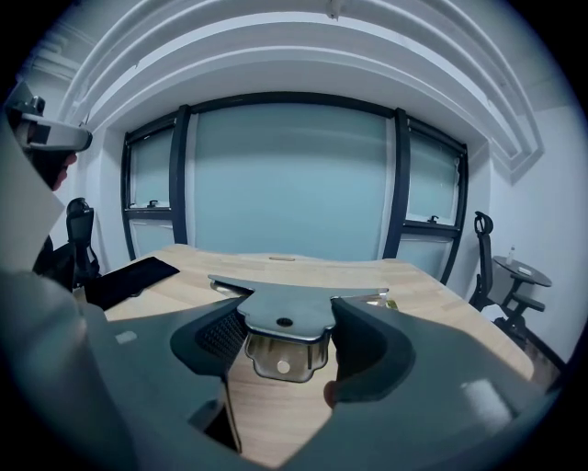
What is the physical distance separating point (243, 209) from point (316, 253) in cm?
62.4

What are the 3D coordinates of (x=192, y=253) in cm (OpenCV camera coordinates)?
(-50.6, 10.9, 60.9)

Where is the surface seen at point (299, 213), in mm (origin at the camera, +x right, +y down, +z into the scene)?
(44, -125, 950)

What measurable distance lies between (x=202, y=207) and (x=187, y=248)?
1.436ft

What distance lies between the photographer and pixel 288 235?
0.99 m

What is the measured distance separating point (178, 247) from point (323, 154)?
3.512 ft

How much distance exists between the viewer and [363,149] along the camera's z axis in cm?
83.2

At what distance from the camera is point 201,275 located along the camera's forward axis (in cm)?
43.9

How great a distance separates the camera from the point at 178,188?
857mm

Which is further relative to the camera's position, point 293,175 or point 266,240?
point 266,240

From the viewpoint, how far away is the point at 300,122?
2.651ft

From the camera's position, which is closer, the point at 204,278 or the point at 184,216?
the point at 204,278

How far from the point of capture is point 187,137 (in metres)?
0.82

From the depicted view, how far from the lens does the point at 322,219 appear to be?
953mm

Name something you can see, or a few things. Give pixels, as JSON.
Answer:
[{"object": "clip", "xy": [285, 313]}]

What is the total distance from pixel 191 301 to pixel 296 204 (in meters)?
0.79

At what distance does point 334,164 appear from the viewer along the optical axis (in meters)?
0.87

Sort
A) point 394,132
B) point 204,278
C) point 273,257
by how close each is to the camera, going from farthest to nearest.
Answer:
point 394,132, point 273,257, point 204,278
